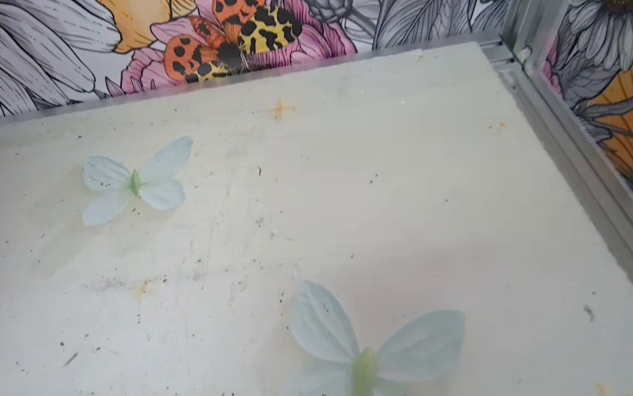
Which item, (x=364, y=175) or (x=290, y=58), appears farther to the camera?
(x=290, y=58)

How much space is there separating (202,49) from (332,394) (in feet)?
1.155

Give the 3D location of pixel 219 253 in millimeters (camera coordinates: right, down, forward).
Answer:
(-71, 39, 265)

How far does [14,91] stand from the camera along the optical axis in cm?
40.8

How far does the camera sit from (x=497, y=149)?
307mm

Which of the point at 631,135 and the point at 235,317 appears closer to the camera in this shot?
the point at 235,317

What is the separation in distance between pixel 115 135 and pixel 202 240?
16.5 cm

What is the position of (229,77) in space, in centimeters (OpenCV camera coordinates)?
(-9.9, -12.4, 42.4)

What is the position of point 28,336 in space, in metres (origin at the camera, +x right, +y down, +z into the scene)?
(-0.199, 0.089, 0.236)

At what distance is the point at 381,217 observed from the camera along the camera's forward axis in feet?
0.899

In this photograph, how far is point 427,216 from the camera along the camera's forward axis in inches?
10.71

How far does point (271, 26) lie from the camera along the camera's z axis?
15.88 inches

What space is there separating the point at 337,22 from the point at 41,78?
32.9cm

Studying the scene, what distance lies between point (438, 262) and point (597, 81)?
0.245 m

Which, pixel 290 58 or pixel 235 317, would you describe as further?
pixel 290 58

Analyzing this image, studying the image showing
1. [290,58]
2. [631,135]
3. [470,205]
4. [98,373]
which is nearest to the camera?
[98,373]

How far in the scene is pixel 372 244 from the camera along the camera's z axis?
0.260 meters

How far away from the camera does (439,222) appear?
0.269 meters

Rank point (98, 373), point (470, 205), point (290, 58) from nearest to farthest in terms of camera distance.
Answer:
point (98, 373) → point (470, 205) → point (290, 58)

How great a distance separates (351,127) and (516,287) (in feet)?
0.577

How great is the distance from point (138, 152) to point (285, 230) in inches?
6.71

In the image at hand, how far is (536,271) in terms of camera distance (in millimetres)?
240

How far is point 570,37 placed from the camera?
1.276ft
